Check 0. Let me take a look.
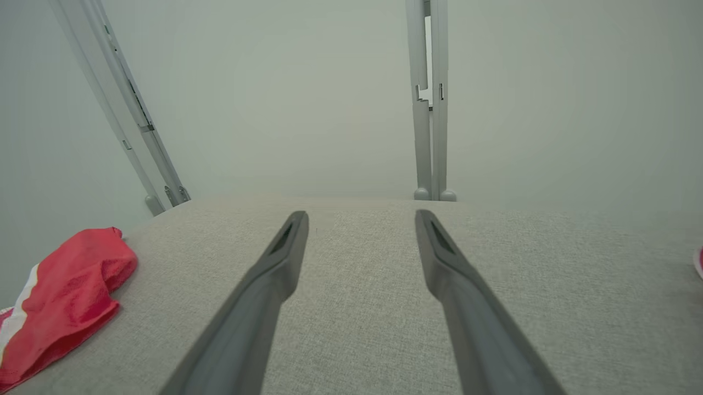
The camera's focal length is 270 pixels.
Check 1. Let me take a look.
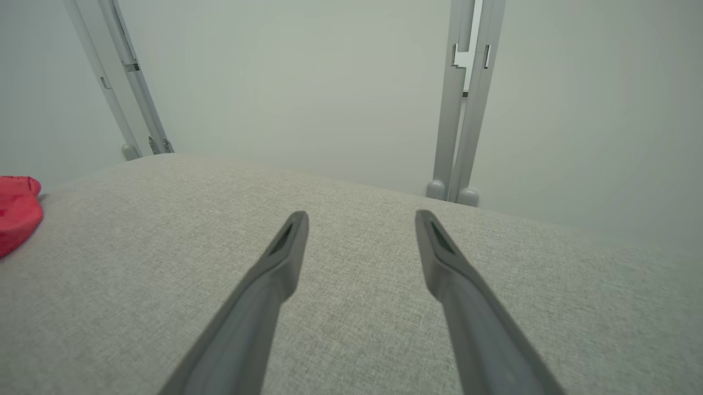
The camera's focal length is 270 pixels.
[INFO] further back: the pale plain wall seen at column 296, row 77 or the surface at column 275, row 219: the pale plain wall seen at column 296, row 77
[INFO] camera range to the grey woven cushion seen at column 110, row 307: 178 mm
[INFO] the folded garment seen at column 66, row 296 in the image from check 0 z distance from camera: 290 mm
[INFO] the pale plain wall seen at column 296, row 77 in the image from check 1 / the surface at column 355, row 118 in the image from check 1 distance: 175 mm
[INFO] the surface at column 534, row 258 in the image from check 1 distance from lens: 206 mm
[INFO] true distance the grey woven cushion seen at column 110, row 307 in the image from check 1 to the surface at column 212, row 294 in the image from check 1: 70 mm
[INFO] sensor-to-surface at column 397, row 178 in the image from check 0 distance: 758 mm
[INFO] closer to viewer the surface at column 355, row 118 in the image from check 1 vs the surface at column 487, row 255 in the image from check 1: the surface at column 487, row 255 in the image from check 1
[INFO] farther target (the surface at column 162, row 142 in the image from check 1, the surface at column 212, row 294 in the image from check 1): the surface at column 162, row 142 in the image from check 1
